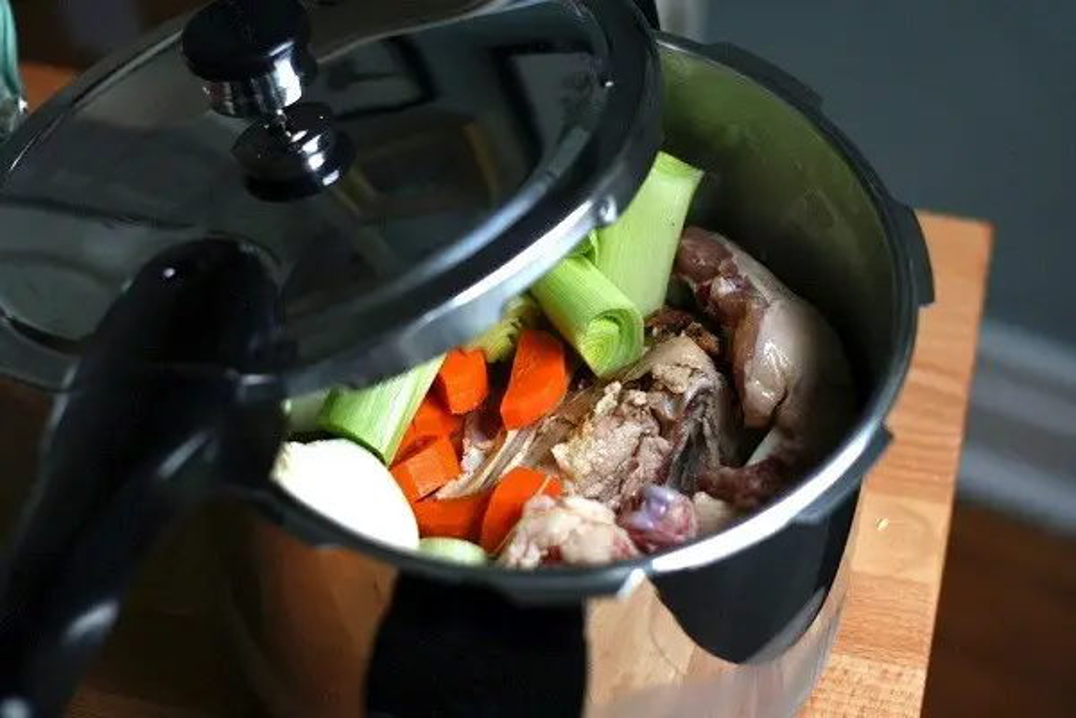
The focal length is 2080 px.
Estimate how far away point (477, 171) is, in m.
0.581
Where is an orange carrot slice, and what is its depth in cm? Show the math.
Pixel: (535, 379)
Edges: (519, 428), (551, 334)
Span in pixels = √((551 - 519)² + (428 - 334)²) = 99 px
Actual span ≈ 3.3 cm
Depth = focal length · actual span / span in pixels = 2080 · 3.3 / 99 = 69.3 cm
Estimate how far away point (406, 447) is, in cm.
69.1
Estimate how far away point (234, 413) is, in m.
0.536
